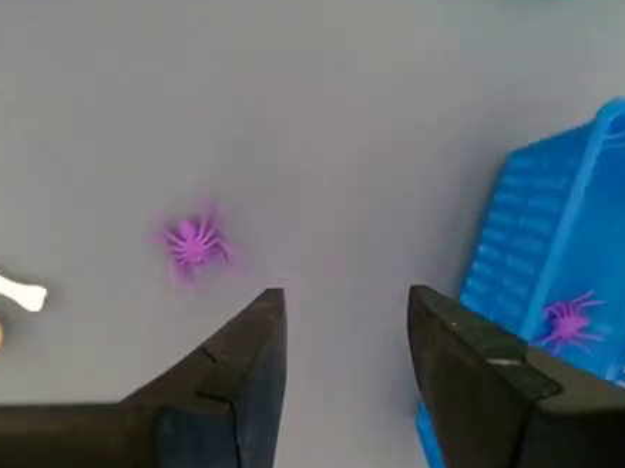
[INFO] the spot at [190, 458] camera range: 4.2 cm
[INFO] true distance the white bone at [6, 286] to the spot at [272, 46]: 12.6 cm
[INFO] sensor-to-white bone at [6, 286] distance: 15.9 cm
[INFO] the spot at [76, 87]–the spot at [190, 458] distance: 14.9 cm
